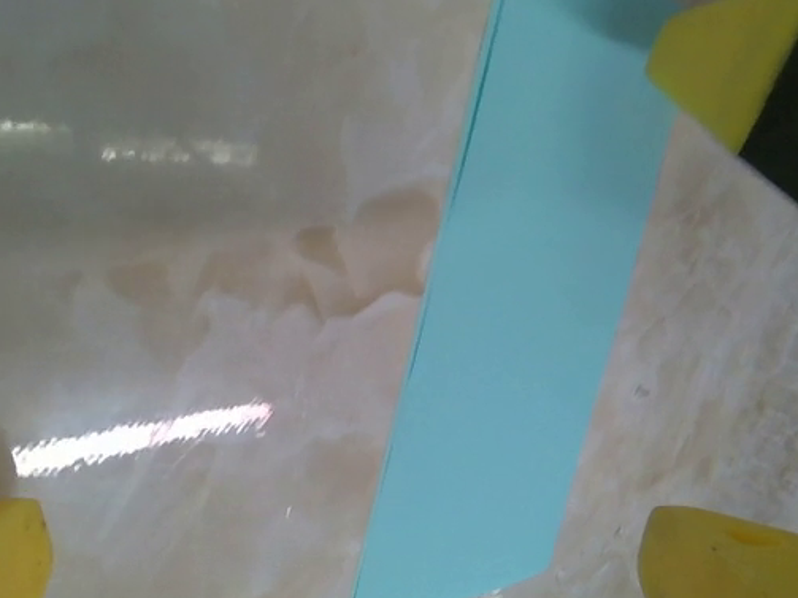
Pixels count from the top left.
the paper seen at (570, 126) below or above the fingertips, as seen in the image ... Above.
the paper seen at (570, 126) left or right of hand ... Right.
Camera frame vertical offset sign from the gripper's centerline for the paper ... Up.
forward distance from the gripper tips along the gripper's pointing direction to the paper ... 4.1 inches.
